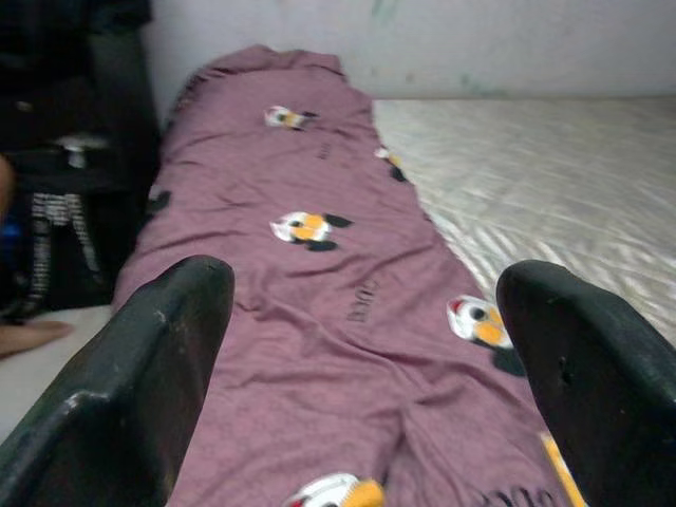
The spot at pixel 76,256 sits 95.5 centimetres from the camera.
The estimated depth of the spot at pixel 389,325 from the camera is 51.1 centimetres.
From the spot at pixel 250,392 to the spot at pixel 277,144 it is 61.4 centimetres.
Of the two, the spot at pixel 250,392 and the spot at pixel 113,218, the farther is the spot at pixel 113,218.
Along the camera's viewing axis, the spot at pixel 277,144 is 91.2 centimetres out.
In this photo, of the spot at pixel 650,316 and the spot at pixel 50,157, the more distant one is the spot at pixel 50,157.
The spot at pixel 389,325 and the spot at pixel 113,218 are 74.0 centimetres apart.
